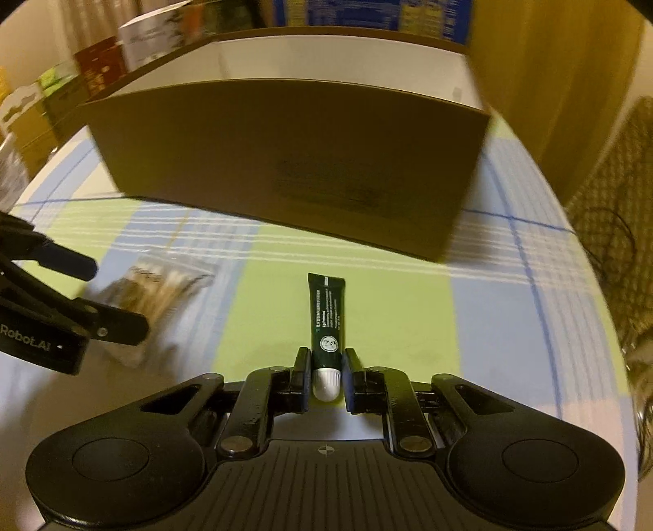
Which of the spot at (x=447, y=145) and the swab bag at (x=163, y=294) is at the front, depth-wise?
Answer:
The nearer one is the spot at (x=447, y=145).
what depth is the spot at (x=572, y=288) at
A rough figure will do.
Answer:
Somewhere near 20cm.
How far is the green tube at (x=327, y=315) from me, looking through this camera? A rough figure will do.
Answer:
About 18cm.
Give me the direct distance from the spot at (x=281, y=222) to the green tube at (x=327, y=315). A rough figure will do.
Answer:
About 9cm.
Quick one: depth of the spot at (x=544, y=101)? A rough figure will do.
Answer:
That's 48cm.
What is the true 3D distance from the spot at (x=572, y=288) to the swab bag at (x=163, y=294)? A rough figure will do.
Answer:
approx 32cm
